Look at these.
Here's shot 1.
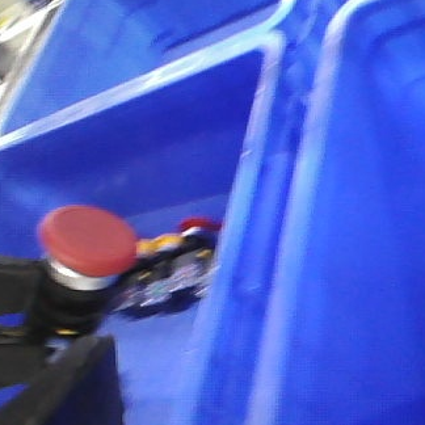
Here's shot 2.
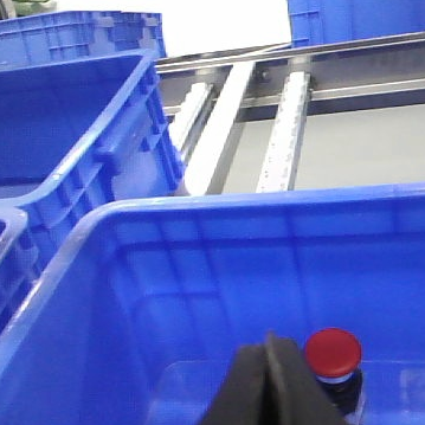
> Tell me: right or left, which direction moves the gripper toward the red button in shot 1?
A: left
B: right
A
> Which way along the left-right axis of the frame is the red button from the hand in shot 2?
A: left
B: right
B
